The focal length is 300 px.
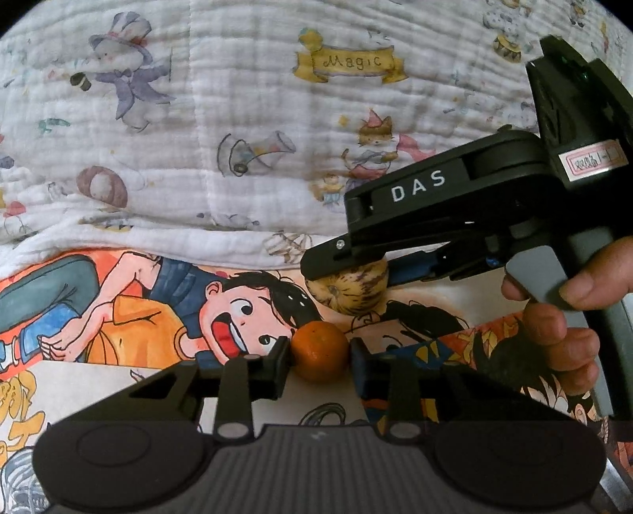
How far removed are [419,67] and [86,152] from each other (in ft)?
0.713

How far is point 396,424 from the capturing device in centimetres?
6.2

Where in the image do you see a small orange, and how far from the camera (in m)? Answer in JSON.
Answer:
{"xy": [321, 350], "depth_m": 0.148}

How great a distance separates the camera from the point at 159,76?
0.368ft

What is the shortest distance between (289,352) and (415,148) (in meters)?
0.161

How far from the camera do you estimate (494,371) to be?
174mm

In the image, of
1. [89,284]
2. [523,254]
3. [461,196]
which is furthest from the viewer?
[89,284]

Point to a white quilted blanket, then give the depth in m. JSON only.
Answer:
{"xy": [237, 119], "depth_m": 0.143}

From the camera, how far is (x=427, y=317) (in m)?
0.210

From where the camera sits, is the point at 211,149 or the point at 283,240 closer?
the point at 211,149

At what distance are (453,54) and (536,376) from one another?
24.3 cm

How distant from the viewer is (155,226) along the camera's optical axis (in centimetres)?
17.5

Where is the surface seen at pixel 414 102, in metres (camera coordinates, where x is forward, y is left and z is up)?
(0.163, -0.063, 0.113)

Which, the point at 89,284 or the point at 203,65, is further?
the point at 89,284

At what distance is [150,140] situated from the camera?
0.137 meters

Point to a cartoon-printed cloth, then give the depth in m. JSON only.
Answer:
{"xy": [119, 316], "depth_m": 0.149}

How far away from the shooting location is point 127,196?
0.509 ft

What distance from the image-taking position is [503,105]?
17.6cm

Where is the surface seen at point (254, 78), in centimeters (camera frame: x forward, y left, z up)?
(12.9, 3.5, 10.5)

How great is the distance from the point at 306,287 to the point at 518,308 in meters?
0.200
